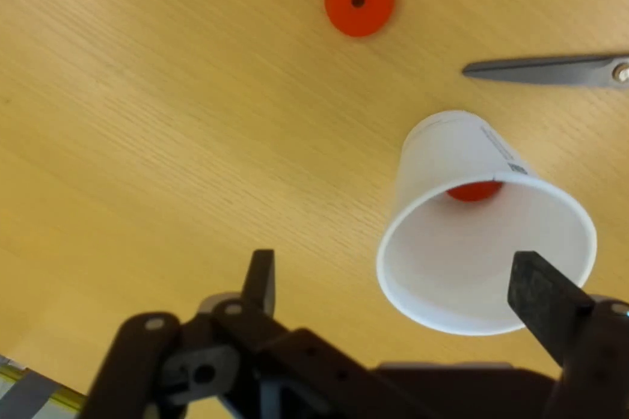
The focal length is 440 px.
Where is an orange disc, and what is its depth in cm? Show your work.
Position in the image: (358, 5)
Opposite edges: (326, 11), (391, 11)
Size in pixels = 391 - 326 = 65 px
Actual size ≈ 3.5 cm
Distance = focal length * actual size / size in pixels = 440 * 3.5 / 65 = 23.7 cm
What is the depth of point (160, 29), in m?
0.264
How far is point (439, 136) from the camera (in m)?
0.226
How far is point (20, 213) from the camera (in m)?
0.357
